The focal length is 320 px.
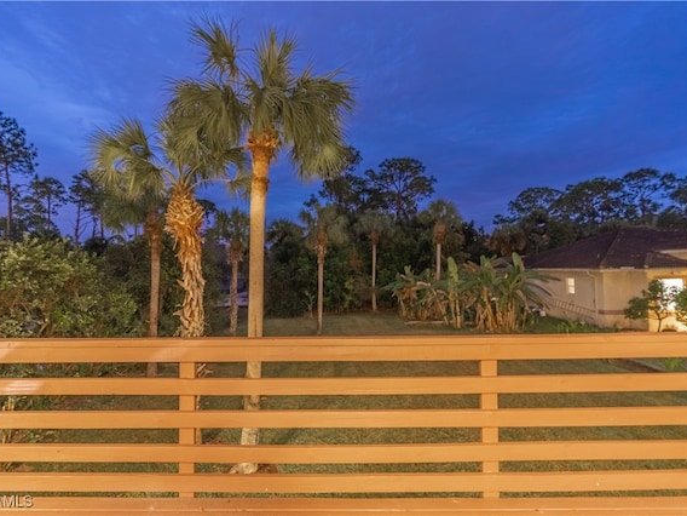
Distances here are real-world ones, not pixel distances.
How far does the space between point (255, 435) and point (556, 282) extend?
1736 centimetres

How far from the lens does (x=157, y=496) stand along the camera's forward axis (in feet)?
6.46

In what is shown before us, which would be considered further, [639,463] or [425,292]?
[425,292]

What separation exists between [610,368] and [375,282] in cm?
1402

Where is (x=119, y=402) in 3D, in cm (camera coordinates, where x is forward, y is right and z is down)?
(593, -418, 269)

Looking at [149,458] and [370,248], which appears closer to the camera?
[149,458]

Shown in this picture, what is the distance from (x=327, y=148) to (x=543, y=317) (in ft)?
53.6

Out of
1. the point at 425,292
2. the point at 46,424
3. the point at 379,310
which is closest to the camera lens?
the point at 46,424

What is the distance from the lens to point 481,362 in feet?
5.22

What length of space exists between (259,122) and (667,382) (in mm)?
4020

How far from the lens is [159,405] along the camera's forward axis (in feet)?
18.0

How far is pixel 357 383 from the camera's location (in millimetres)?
1593

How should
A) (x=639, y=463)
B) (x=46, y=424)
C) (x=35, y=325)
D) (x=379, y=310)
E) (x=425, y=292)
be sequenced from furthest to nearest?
(x=379, y=310) > (x=425, y=292) > (x=35, y=325) > (x=639, y=463) > (x=46, y=424)

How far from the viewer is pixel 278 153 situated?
4429 millimetres

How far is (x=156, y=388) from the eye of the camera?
1582 mm

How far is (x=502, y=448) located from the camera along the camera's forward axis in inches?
64.0

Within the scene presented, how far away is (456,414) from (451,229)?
2004cm

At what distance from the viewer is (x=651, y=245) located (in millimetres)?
14388

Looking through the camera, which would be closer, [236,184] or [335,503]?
[335,503]

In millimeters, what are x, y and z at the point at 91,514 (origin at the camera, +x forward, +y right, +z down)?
(1578, -1253, 1269)

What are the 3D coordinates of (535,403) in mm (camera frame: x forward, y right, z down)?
(5464, 3185, 2424)

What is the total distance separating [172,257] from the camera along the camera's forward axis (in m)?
10.1

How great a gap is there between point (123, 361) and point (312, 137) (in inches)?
132
